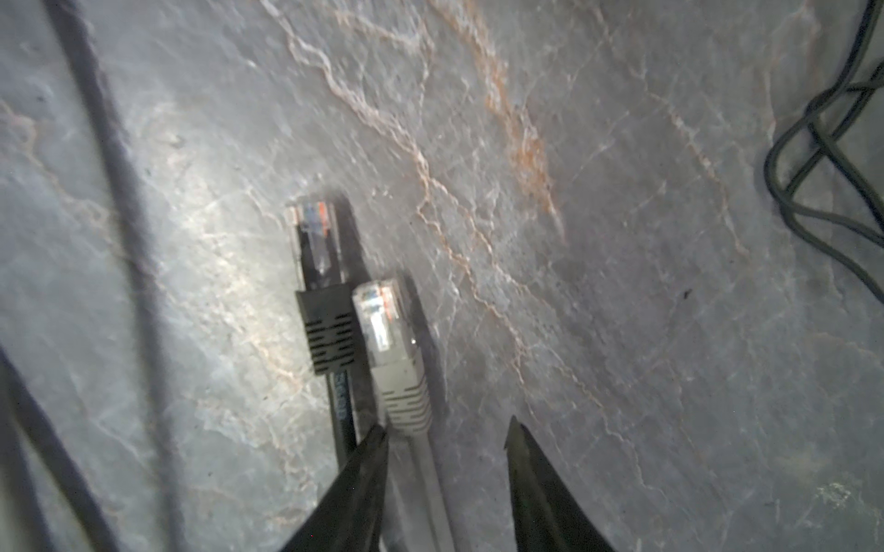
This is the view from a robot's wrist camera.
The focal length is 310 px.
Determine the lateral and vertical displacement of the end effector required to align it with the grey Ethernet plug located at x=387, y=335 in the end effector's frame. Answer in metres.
The gripper should go 0.015 metres to the left and 0.033 metres up.
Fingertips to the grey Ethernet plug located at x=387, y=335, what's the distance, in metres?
The gap is 0.037 metres.
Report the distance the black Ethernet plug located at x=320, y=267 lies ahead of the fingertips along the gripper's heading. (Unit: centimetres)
Close to 1.0 centimetres.
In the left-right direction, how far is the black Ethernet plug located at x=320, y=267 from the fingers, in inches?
Roughly 1.2 inches to the left.
